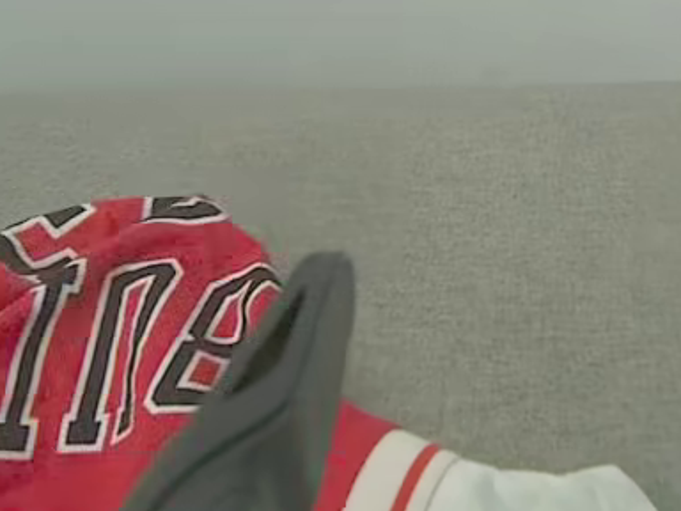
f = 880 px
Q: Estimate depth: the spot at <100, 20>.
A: ~26.4 in
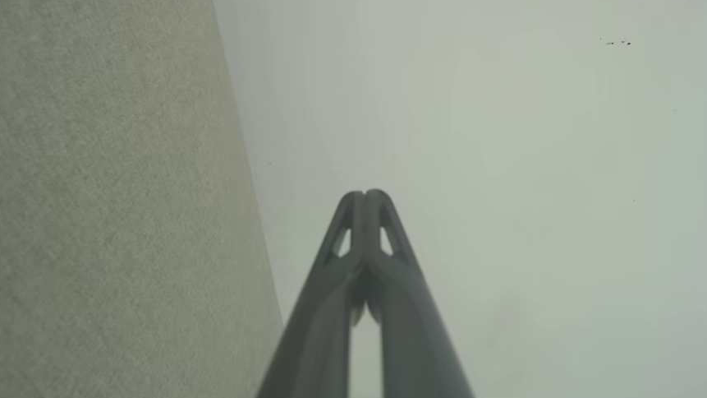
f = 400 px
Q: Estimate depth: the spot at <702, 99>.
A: ~19.0 in
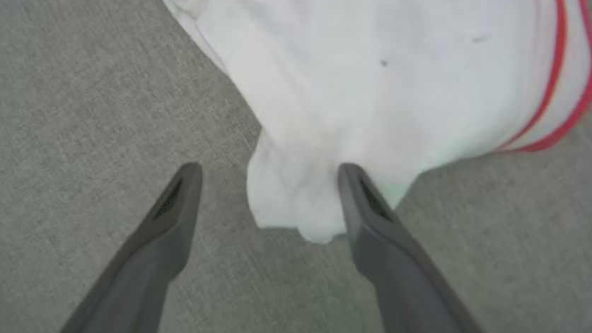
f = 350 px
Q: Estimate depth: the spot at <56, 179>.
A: ~4.8 in
